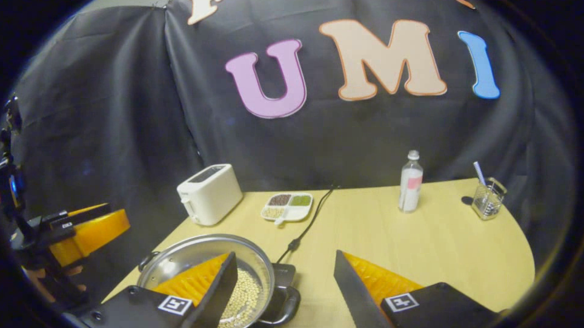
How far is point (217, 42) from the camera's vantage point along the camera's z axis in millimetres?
558

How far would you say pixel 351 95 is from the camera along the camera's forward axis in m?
0.551

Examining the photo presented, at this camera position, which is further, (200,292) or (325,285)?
(325,285)

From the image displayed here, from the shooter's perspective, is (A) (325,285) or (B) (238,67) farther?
(B) (238,67)

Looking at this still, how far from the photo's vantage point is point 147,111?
1.859ft

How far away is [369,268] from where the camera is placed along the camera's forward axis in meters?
0.104

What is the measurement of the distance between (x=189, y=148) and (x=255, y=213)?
17.92 inches

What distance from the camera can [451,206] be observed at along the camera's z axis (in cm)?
44.2

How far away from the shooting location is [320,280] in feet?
1.060

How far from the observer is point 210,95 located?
26.17 inches

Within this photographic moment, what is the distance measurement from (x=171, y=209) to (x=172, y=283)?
0.691 m

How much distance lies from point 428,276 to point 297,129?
24.06 inches

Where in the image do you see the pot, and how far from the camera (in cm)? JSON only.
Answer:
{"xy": [199, 255], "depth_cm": 30.0}

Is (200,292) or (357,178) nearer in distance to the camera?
(200,292)

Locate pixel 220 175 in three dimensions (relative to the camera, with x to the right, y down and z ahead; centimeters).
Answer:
(-22.4, 4.0, 58.3)

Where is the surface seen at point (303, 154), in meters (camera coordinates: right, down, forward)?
(0.040, -0.040, 0.683)

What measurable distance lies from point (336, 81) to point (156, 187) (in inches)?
29.25

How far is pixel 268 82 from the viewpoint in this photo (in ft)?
1.966
